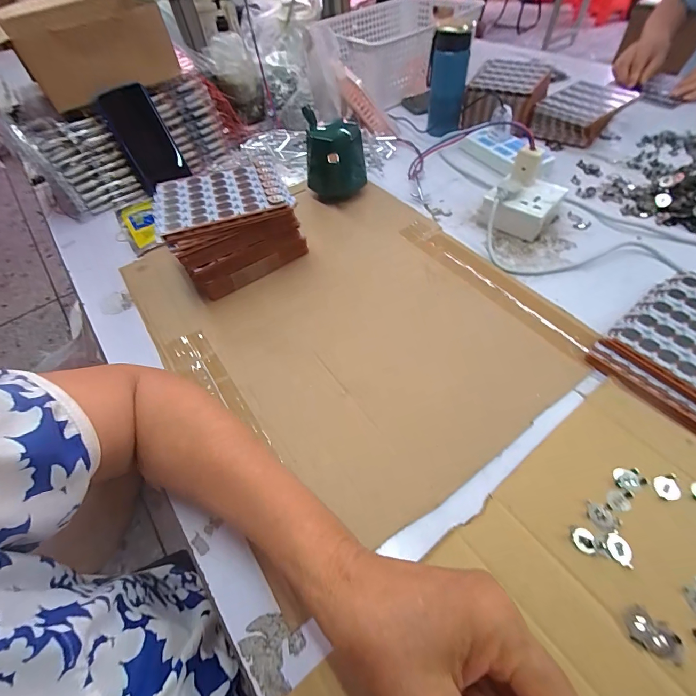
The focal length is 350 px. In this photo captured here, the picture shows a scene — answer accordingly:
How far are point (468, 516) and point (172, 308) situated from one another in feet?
1.39

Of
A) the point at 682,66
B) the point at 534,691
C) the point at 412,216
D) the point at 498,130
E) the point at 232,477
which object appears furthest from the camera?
the point at 682,66

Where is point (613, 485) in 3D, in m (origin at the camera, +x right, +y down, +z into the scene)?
(0.225, 0.117, 0.296)

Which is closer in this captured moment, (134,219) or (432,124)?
(134,219)

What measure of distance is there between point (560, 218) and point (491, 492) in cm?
43.4

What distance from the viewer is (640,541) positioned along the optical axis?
0.27 metres

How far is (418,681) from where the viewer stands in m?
0.15

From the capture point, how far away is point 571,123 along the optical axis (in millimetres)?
616

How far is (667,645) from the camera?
234 millimetres

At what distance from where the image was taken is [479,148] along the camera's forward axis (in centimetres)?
62.7

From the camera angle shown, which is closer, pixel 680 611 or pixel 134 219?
pixel 680 611

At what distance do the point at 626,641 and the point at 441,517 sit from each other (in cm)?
13.7

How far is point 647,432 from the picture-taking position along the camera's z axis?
0.32m

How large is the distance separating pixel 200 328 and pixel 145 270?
0.16 metres

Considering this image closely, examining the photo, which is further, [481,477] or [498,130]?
[498,130]

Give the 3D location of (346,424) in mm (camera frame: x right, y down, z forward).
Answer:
(-1, 76, 350)

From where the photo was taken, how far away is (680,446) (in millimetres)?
312

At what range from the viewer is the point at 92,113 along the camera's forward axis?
1.766 feet

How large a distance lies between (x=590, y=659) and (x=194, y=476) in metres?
0.29

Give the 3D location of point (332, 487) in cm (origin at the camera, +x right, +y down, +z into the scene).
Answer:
(-1.4, 12.6, 31.5)

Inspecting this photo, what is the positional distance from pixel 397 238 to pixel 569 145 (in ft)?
1.35

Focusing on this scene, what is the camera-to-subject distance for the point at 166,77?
1.880 feet

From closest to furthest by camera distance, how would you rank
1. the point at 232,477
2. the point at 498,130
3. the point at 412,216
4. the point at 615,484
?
the point at 232,477
the point at 615,484
the point at 412,216
the point at 498,130
